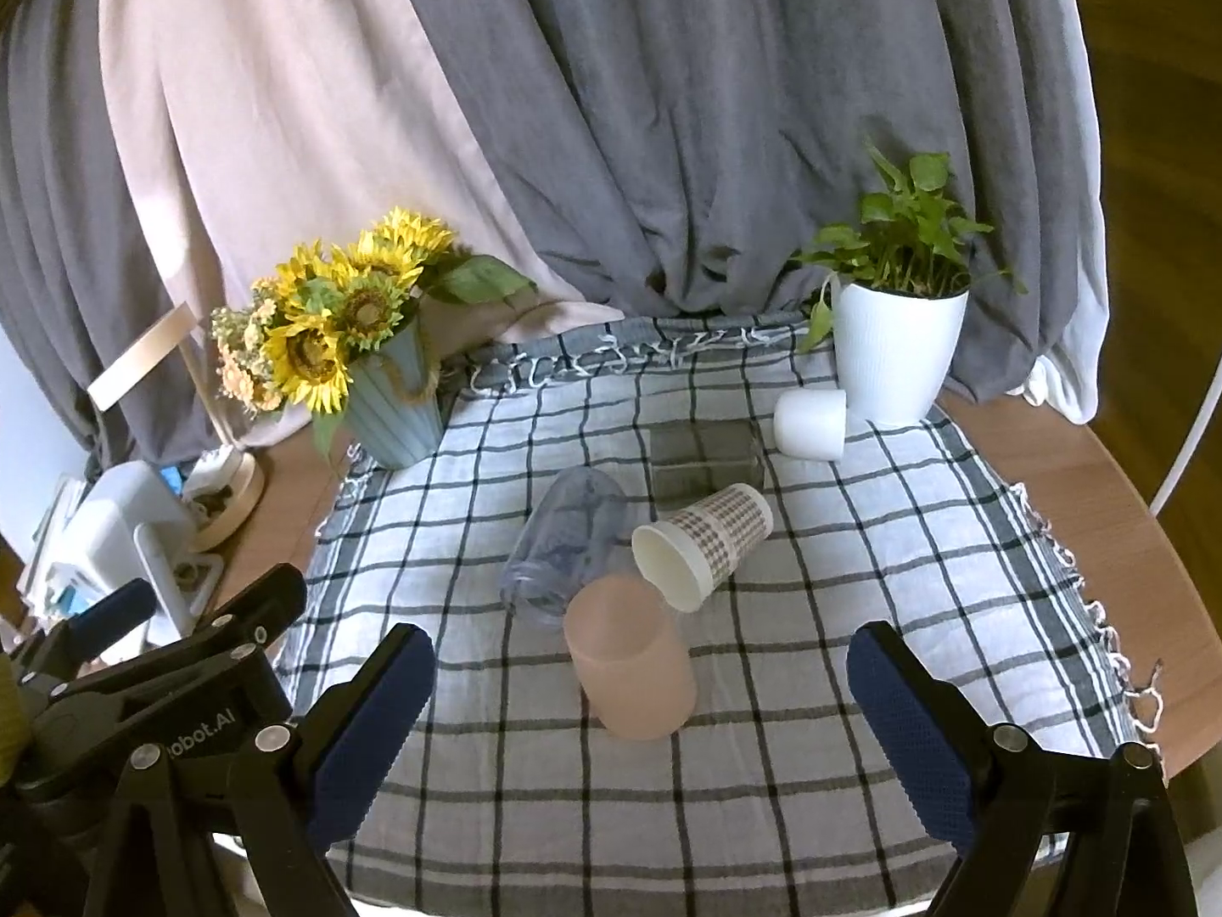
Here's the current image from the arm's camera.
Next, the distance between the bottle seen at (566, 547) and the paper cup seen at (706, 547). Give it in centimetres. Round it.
11 centimetres.
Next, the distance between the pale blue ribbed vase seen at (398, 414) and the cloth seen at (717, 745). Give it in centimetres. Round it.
46 centimetres.
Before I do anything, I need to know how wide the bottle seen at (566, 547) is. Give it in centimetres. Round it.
8 centimetres.
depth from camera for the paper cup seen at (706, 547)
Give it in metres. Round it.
0.36 metres.
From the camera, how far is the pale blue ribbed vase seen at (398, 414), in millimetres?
537 millimetres.
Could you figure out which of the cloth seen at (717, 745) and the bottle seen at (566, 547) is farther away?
The bottle.
